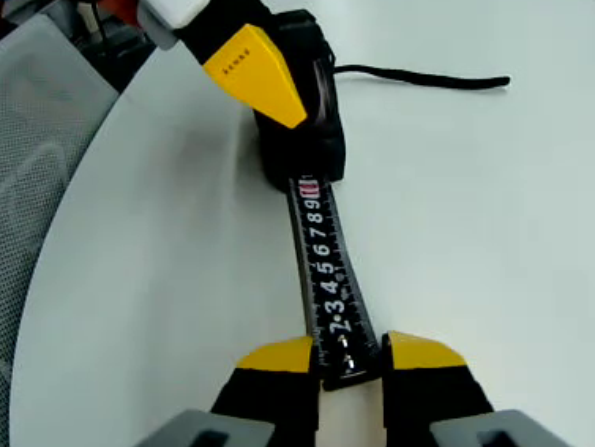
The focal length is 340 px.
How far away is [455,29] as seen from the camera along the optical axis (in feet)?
0.983

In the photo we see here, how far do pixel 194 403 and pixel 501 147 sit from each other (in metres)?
0.225

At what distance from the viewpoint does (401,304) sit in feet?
0.459

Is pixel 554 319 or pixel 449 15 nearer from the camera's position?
pixel 554 319

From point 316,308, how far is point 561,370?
11.0cm

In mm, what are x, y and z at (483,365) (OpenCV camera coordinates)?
(73, 62, 113)

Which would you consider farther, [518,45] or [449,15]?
[449,15]

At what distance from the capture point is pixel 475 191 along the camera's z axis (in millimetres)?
166

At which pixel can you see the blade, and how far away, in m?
(327, 285), 0.135 m

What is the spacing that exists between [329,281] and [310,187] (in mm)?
61

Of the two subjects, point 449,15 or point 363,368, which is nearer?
point 363,368

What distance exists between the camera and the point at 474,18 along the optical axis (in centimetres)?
31.6

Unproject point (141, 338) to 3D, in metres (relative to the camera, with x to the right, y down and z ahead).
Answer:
(-0.083, 0.062, 0.155)

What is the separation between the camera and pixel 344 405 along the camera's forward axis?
0.118 metres

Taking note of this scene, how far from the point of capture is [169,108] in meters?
0.293

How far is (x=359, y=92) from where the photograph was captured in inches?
9.70

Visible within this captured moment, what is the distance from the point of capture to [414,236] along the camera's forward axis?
159 millimetres

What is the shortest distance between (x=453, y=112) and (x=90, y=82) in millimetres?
393
